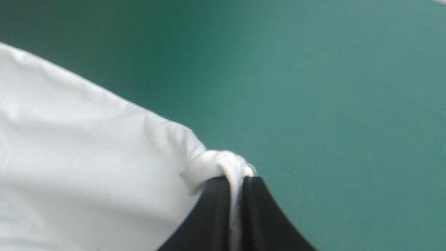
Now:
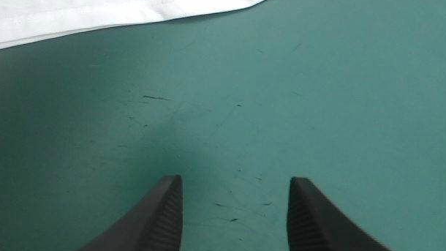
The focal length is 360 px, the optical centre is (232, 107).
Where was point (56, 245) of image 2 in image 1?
out of view
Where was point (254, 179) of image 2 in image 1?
out of view
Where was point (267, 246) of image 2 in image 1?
out of view
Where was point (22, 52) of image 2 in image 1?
out of view
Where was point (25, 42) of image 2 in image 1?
out of view
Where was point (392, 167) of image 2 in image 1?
out of view
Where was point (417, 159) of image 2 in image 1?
out of view
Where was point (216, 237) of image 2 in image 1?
out of view
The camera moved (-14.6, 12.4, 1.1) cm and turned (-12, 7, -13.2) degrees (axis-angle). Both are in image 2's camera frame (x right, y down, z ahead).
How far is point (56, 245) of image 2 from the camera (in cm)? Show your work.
In image 1: out of view, so can't triangulate
Estimated depth ≈ 28.5 cm
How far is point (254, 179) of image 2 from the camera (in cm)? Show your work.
In image 1: out of view, so can't triangulate
Estimated depth ≈ 32.2 cm
